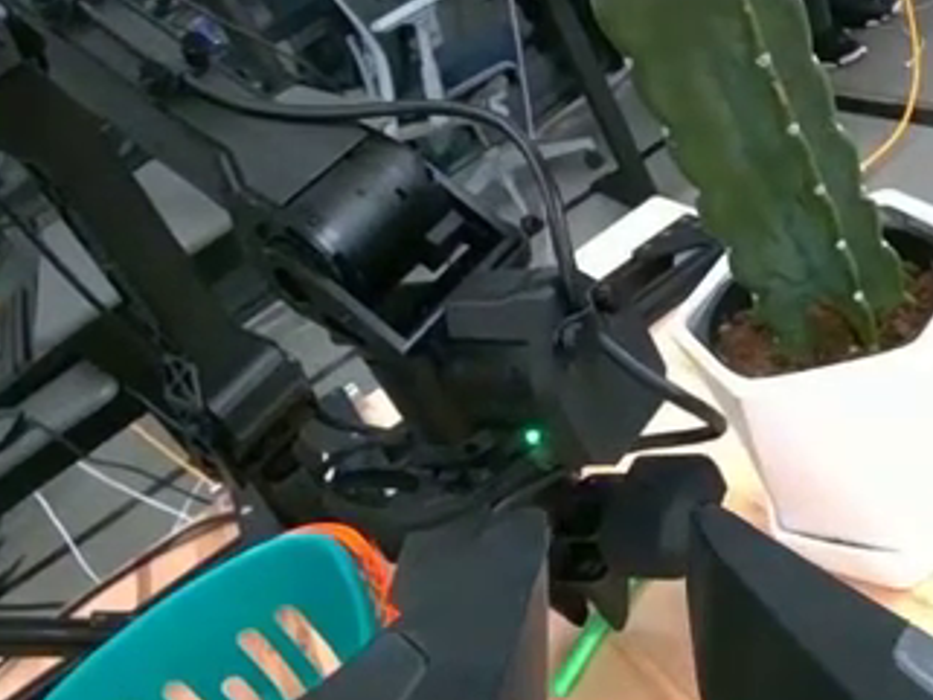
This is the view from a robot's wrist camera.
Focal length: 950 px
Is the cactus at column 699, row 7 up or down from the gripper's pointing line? Up.
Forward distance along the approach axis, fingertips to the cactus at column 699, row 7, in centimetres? 25 centimetres.
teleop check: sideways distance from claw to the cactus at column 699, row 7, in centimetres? Right 4 centimetres.
